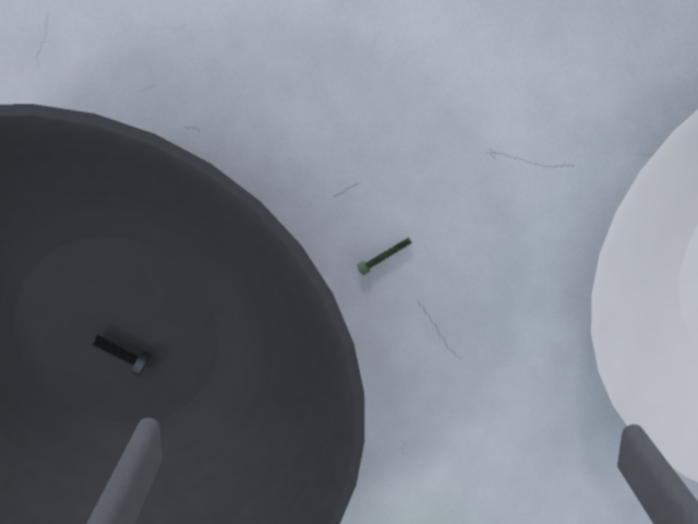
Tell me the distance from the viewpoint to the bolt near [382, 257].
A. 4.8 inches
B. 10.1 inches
B. 10.1 inches
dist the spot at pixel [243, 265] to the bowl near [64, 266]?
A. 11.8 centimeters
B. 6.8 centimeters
B. 6.8 centimeters
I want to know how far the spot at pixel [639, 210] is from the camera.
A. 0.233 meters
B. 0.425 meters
A. 0.233 meters
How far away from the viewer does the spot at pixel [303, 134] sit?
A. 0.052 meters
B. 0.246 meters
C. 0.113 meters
B. 0.246 meters
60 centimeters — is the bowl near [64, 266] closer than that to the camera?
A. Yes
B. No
A. Yes
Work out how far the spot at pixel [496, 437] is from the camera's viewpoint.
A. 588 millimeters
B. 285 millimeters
B. 285 millimeters
